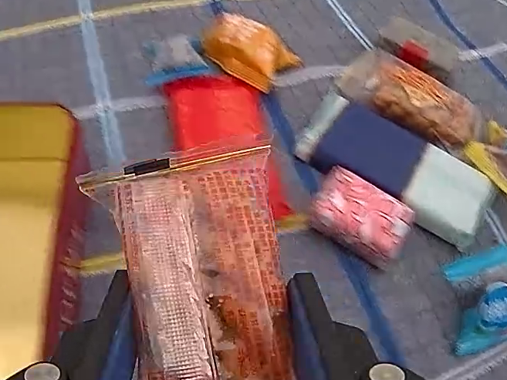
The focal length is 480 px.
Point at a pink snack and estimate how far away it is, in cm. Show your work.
Pixel: (354, 213)
Edges: (318, 192), (403, 242)
Apparent span = √((403 − 318)² + (242 − 192)²) = 99 px
Actual span ≈ 5.1 cm
Depth = focal length × actual span ÷ apparent span = 480 × 5.1 ÷ 99 = 24.7 cm
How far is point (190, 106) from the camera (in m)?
0.291
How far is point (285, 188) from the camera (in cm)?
27.1
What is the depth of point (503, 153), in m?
0.266
